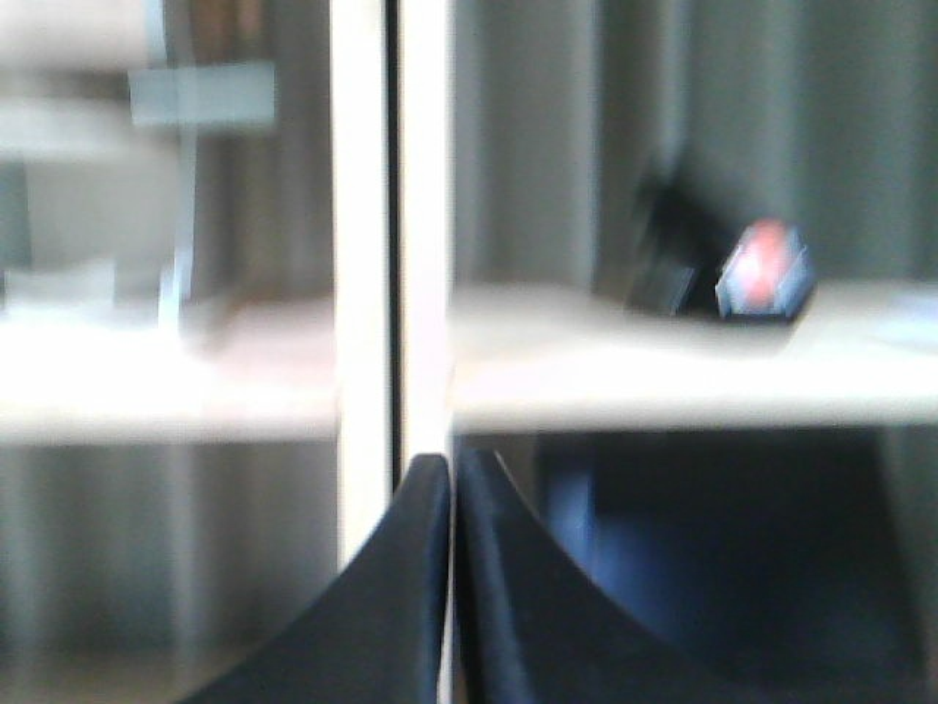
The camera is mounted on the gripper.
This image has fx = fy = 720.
Operator: Turning the photo 90 degrees so its left edge becomes the bottom, would the stapler seen at (740, 276) be below or above the gripper?
Robot: above
Operator: Moving the stapler seen at (740, 276) only sideways to close the gap with the pale upright post seen at (367, 220), does it go left or right?
Robot: left
